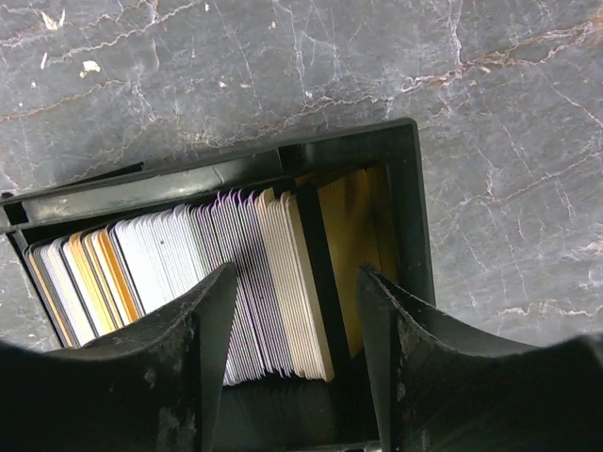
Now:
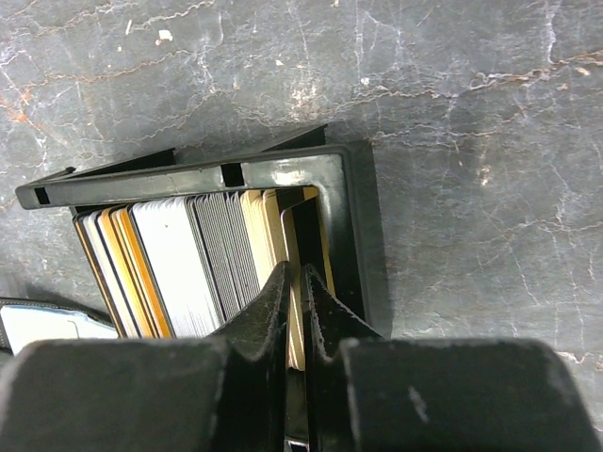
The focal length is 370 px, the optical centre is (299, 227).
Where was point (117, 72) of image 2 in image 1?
[32, 110]
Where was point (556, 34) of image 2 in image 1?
[460, 41]
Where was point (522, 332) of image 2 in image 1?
[479, 299]
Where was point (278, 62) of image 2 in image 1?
[221, 84]
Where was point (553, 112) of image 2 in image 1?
[470, 104]
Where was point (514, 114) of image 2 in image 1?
[441, 109]
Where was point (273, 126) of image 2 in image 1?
[223, 147]
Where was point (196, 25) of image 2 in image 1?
[127, 54]
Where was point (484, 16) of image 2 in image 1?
[404, 30]
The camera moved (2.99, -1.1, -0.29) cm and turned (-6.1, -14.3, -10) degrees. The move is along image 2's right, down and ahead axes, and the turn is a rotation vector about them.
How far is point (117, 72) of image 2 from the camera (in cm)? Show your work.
Same point in image 1: (32, 110)
Lens distortion: small
With the camera's turn undone = (32, 110) rotated by (6.1, 14.3, 10) degrees = (169, 49)
Disparity in x = 169 - 117 = 52 px
Pixels from centre = 169 - 299 = -130 px
Depth = (focal length * move right - pixels from centre * move ahead) / disparity = (370 * 2.99 - (-130) * (-0.29)) / 52 = (1106.3 - 37.7) / 52 = 1068.6 / 52 = 20.5 cm
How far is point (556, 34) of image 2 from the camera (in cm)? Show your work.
Same point in image 1: (460, 41)
Lens distortion: small
With the camera's turn undone = (460, 41) rotated by (6.1, 14.3, 10) degrees = (647, -3)
Disparity in x = 647 - 556 = 91 px
Pixels from centre = 647 - 299 = 348 px
Depth = (focal length * move right - pixels from centre * move ahead) / disparity = (370 * 2.99 - 348 * (-0.29)) / 91 = (1106.3 - (-100.92)) / 91 = 1207.22 / 91 = 13.3 cm
